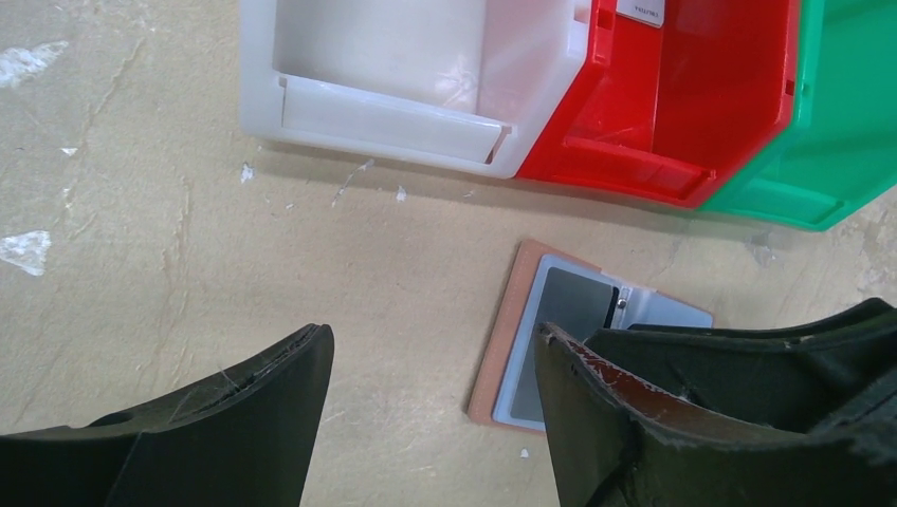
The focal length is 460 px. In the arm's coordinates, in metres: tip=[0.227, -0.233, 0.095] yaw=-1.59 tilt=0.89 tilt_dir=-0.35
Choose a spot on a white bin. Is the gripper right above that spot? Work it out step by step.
White bin: pixel (424, 81)
Going straight down, the gripper lands at: (373, 307)
Gap right in the image ≈ 0.024 m
Gap up in the image ≈ 0.113 m
Image right, in the arm's axes = (cos(yaw), sin(yaw)) = (cos(-1.59), sin(-1.59)) = (-0.019, -1.000)
Image up, in the arm's axes = (-sin(yaw), cos(yaw)) = (1.000, -0.019)
Move = gap right × image right + gap up × image up = 0.024 × (-0.019, -1.000) + 0.113 × (1.000, -0.019) = (0.113, -0.026) m
Target = tip + move = (0.227, -0.233) + (0.113, -0.026) = (0.340, -0.259) m
Length of the move = √(0.113² + (-0.026)²) = 0.116 m
Lined up (within 0.02 m)? 0.116 ≥ 0.02, so no
